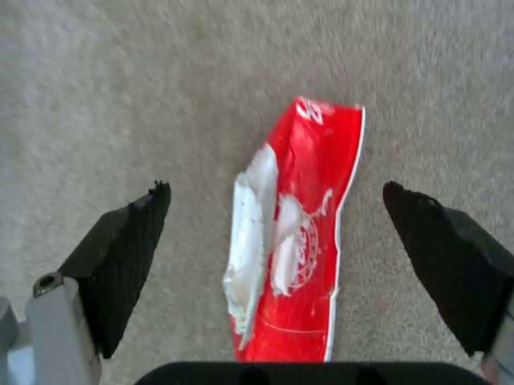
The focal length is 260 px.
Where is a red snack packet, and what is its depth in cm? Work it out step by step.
Location: (281, 278)
Opposite edges: (232, 223), (339, 239)
Span in pixels = √((339 − 232)² + (239 − 223)²) = 108 px
Actual span ≈ 7.7 cm
Distance = focal length × actual span ÷ span in pixels = 260 × 7.7 ÷ 108 = 18.5 cm
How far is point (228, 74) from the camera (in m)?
0.21
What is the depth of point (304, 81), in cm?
20.5
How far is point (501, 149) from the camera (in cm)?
19.3
